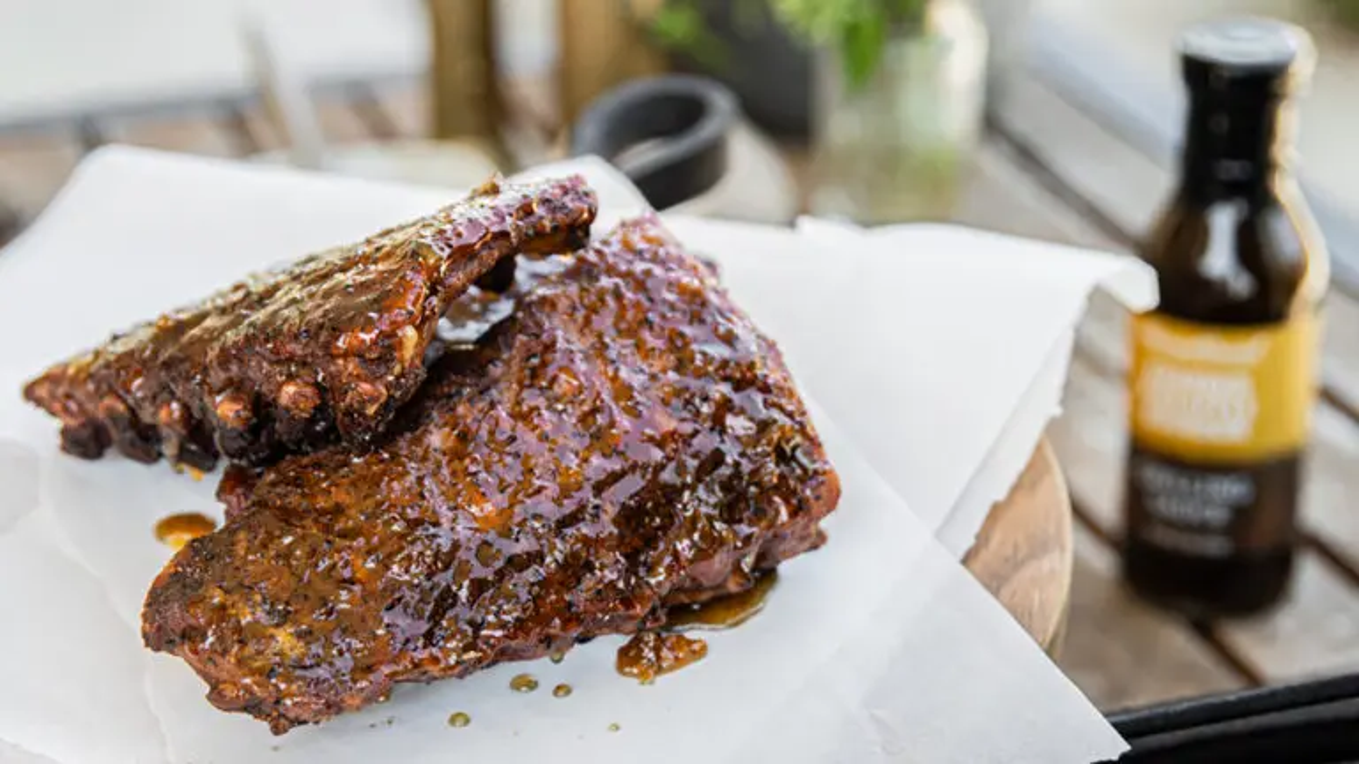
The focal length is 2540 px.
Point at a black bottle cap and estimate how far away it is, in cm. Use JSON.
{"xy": [1244, 55], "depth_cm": 82.7}
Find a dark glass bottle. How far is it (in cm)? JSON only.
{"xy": [1225, 338], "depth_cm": 85.7}
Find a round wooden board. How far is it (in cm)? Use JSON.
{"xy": [1030, 549], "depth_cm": 68.8}
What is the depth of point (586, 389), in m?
0.65
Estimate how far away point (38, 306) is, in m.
0.79
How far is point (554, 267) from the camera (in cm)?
67.8
